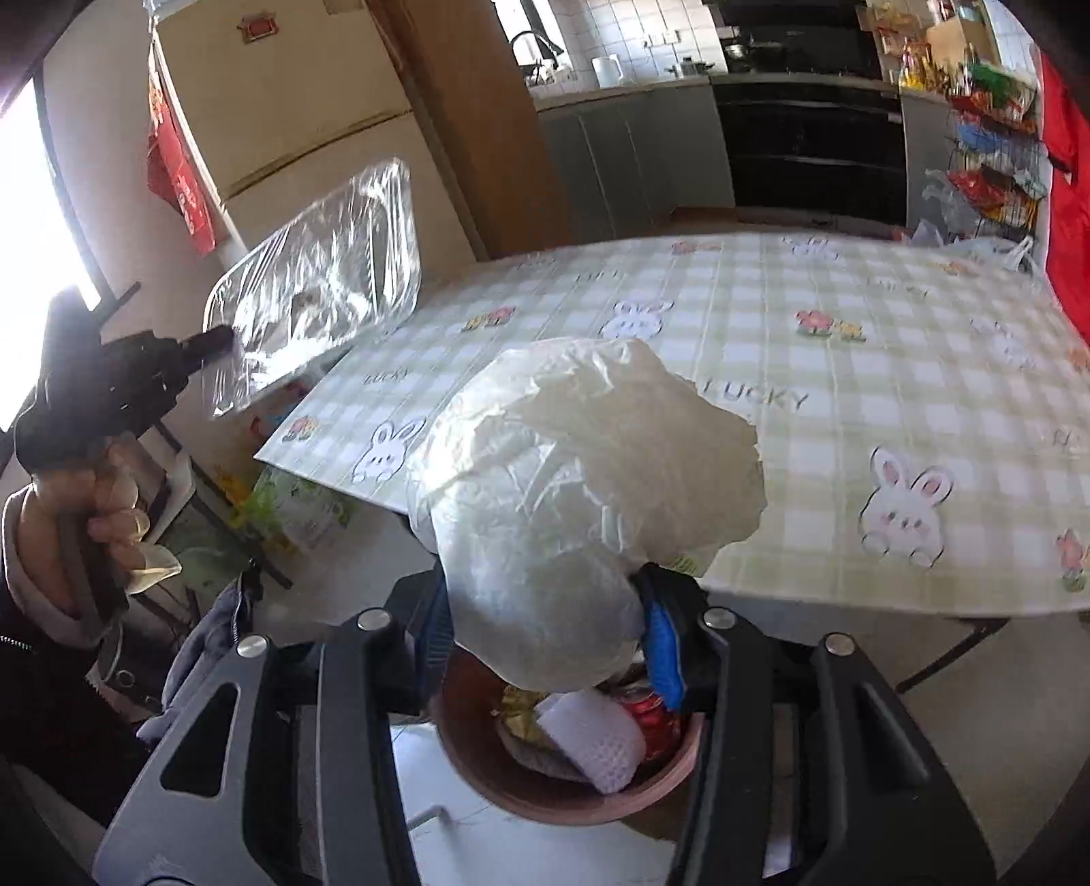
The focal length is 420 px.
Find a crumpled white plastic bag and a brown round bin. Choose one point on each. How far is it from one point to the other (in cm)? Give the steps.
Crumpled white plastic bag: pixel (580, 497), depth ≈ 10.2 cm
Brown round bin: pixel (545, 784), depth ≈ 30.2 cm
Difference in the image plane ≈ 32.0 cm
Depth difference = 30.2 − 10.2 = 20.0 cm
Straight-line distance = √(difference in the image plane² + depth difference²) = √(32.0² + 20.0²) = 37.7 cm
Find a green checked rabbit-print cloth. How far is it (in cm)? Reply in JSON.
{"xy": [851, 354], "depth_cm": 31.6}
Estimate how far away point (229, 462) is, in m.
1.077
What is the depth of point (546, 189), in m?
1.011
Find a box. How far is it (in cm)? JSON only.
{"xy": [319, 273], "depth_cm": 20.2}
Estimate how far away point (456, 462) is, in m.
0.108
